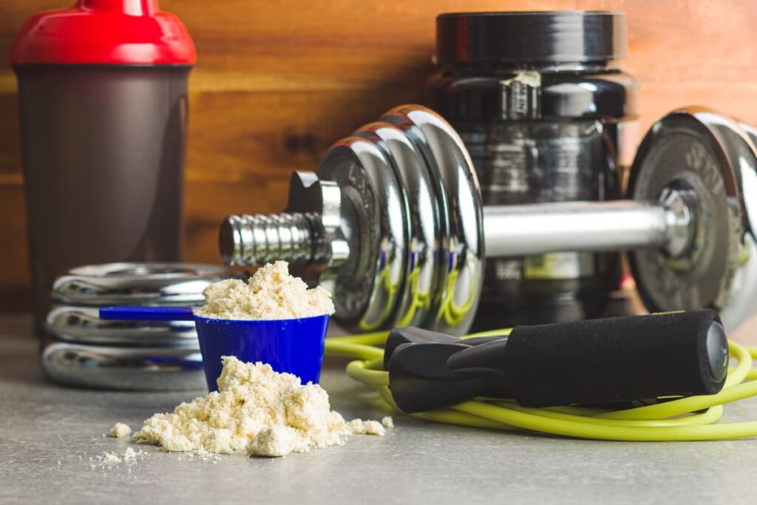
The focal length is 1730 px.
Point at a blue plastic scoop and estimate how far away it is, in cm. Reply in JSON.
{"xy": [245, 340], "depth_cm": 82.7}
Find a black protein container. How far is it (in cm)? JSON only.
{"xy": [540, 140], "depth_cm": 103.8}
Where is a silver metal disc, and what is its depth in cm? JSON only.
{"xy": [450, 214], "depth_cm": 92.8}
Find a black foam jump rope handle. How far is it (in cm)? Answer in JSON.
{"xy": [611, 359], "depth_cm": 79.1}
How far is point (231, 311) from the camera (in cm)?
83.4
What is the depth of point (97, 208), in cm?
104.8
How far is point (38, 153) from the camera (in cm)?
105.3
